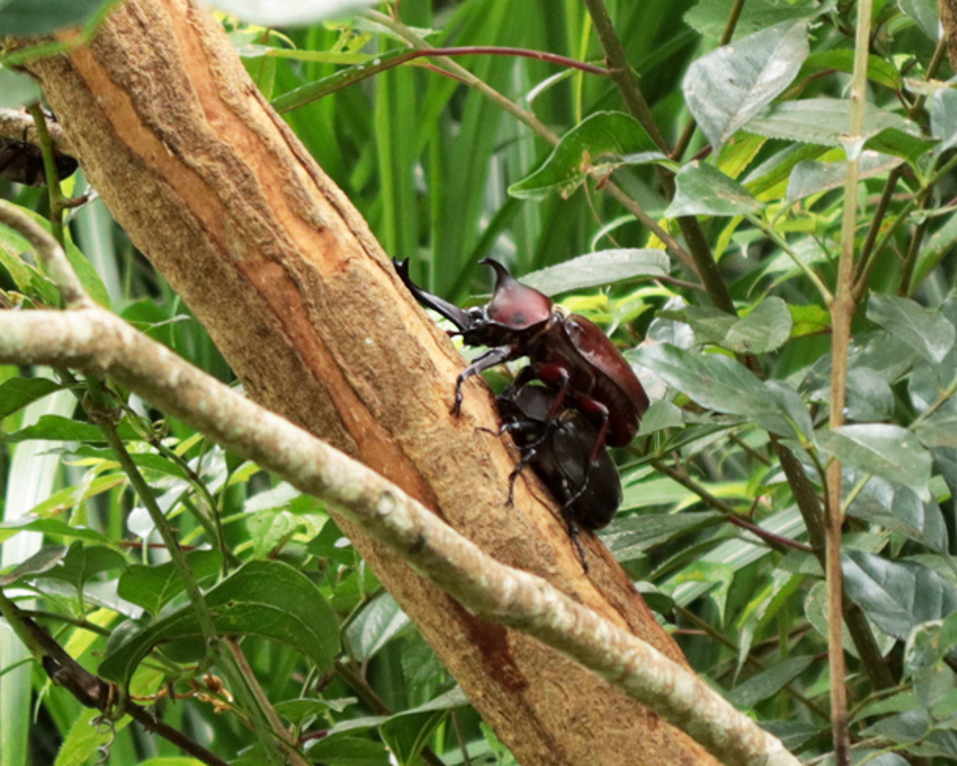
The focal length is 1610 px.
How far is the thin branch near x=730, y=511 from me, looking through this camera (m)? -> 0.416 meters
How far into the scene is the pair of mating beetles near x=561, y=400, counting from the camera (m)? -> 0.369 meters
How far into the scene is the spot at pixel x=185, y=113, counting from the camera (m)? -> 0.323 meters
Quick sanity check: the green leaf near x=238, y=614 more than 0.72 meters out from the camera? -> no
What is the distance between the camera and the spot at pixel x=306, y=307 (m)? -> 0.326 meters
From where this photo was taken, how far away is the spot at pixel x=207, y=93 (m)? -> 0.327 meters
